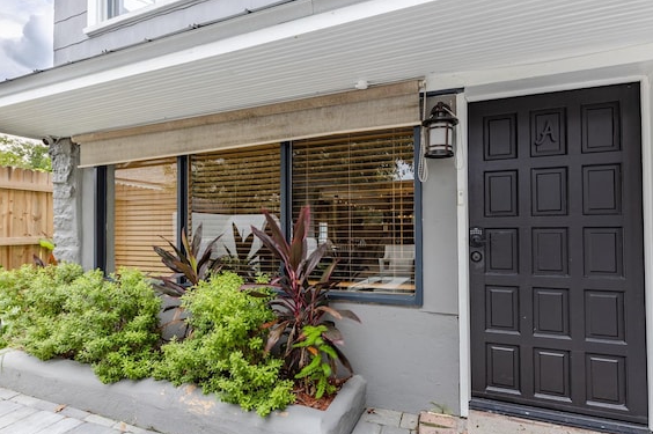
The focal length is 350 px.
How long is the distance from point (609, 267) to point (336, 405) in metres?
2.17

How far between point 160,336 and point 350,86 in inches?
111

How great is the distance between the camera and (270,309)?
8.99ft

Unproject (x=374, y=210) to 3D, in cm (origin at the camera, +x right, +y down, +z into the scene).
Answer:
(43, -6, 308)

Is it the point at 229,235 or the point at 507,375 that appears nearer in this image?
the point at 507,375

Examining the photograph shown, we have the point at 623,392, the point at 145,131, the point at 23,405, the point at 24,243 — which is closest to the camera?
the point at 623,392

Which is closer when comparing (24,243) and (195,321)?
(195,321)

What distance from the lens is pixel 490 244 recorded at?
2.76 metres

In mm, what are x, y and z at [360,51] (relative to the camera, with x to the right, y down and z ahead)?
(223, -1075, 2268)

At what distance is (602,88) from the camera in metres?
2.49

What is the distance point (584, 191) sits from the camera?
2.51m

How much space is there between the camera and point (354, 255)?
312cm

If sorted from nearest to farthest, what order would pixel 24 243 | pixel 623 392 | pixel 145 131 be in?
pixel 623 392
pixel 145 131
pixel 24 243

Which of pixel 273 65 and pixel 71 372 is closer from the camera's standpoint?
pixel 273 65

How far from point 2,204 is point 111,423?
14.1ft

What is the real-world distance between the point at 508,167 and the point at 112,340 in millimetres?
3530

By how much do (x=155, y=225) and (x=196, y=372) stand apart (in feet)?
7.11

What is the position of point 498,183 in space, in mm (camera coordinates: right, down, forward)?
(1371, -266, 2740)

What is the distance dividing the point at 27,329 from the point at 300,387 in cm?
284

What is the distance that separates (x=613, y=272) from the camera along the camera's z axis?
7.97ft

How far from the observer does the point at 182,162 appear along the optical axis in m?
3.88

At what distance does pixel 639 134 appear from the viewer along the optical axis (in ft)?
7.84

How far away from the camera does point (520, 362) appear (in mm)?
2625
